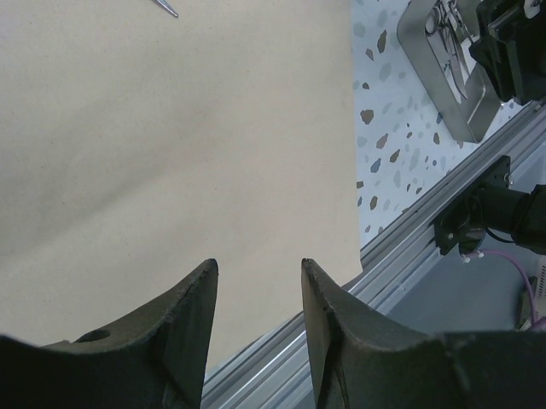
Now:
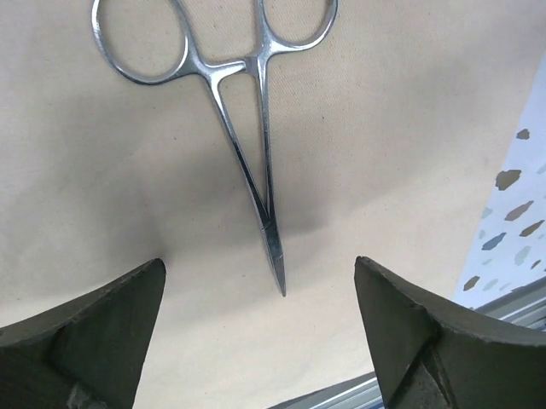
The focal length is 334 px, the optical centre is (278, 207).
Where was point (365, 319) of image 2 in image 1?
on the gripper
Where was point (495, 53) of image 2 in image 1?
[334, 35]
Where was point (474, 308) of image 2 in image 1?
[383, 228]
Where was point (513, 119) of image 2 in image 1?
[356, 75]
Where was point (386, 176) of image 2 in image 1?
[298, 108]
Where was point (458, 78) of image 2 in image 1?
[321, 48]
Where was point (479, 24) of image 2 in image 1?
[322, 19]
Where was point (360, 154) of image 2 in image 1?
[281, 91]
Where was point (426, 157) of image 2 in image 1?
[318, 96]
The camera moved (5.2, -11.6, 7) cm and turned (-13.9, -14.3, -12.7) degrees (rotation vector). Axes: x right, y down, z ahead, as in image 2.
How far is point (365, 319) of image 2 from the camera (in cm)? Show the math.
Match in image 1: it moves with the camera, so can't triangulate
Depth by eye ≈ 13.3 cm
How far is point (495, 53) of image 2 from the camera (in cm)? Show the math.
Match in image 1: (334, 35)
Lens distortion: small
Without the rotation = (334, 35) rotated by (13.9, 14.3, 12.7) degrees = (505, -78)
Parallax in y = -78 - 53 = -131 px
Pixels from centre = -78 - 207 = -285 px
Depth = (focal length * move down - pixels from centre * move ahead) / parallax = (334 * (-11.6) - (-285) * 7) / (-131) = (-3874.4 - (-1995)) / (-131) = -1879.4 / (-131) = 14.3 cm
